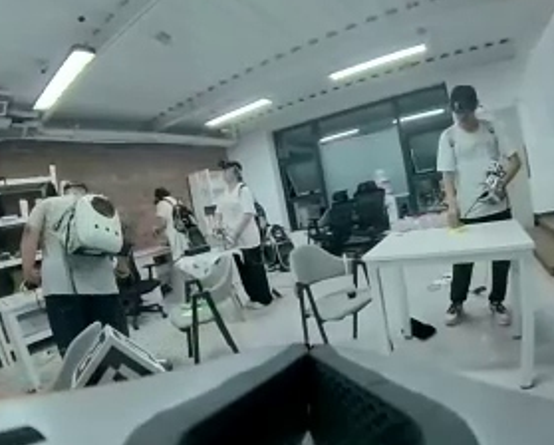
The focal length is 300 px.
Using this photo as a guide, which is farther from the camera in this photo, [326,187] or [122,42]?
[326,187]

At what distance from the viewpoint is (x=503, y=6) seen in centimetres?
236.9

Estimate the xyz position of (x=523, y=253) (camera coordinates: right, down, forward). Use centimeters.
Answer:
(105.3, 15.2, 103.8)

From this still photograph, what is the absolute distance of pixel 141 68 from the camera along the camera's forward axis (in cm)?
311.5

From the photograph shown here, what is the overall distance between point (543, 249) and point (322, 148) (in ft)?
11.64

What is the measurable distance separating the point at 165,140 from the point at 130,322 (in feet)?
9.18

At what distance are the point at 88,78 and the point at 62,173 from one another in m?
1.42

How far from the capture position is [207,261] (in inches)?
115.00

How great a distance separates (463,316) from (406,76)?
384.2 centimetres

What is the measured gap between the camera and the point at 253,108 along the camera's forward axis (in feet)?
13.67

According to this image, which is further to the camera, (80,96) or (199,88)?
(199,88)

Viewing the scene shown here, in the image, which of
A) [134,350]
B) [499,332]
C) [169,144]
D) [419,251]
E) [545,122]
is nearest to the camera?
[134,350]

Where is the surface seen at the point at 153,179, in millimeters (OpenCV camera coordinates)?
(-2037, -681, 4793)

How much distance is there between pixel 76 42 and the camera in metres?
2.29

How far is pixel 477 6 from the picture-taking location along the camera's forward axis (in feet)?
7.16

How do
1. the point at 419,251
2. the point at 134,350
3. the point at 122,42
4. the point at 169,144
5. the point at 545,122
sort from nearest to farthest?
the point at 134,350 < the point at 419,251 < the point at 122,42 < the point at 545,122 < the point at 169,144

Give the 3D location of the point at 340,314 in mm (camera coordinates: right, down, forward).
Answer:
(356, 535, 1659)

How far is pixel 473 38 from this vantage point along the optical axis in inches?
127.68

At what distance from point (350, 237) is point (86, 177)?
4.03m

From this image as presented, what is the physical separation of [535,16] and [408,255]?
3.69 m

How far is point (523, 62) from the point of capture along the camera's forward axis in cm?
320.3

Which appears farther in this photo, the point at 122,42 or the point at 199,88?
the point at 199,88

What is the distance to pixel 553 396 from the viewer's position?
96.0 cm
